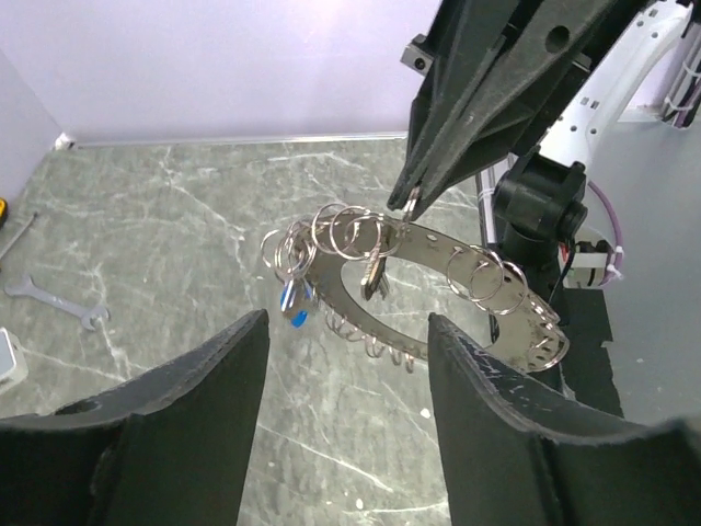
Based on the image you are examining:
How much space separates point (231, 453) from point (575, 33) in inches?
6.74

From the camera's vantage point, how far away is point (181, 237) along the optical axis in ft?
2.16

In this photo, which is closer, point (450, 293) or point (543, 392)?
point (543, 392)

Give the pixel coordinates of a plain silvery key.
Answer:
[376, 274]

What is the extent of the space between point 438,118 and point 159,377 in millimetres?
129

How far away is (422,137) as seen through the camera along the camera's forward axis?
17.3 cm

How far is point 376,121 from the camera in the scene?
0.78 metres

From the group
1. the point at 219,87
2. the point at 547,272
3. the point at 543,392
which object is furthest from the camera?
the point at 219,87

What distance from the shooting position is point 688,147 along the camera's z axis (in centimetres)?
65.2

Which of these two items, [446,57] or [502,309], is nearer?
[502,309]

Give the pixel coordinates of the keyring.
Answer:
(431,296)

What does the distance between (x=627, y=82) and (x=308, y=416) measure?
45.4 centimetres

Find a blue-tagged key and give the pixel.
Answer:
(291, 302)

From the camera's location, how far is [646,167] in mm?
638

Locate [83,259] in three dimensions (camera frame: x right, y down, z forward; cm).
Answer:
(-36.5, -0.5, 65.6)

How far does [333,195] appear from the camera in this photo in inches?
26.50

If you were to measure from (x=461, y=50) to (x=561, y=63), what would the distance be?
4.6 centimetres

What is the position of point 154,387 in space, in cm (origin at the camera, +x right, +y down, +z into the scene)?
(-3.6, 2.3, 8.7)

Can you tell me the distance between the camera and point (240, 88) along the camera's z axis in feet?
2.45

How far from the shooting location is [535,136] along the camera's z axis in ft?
0.71
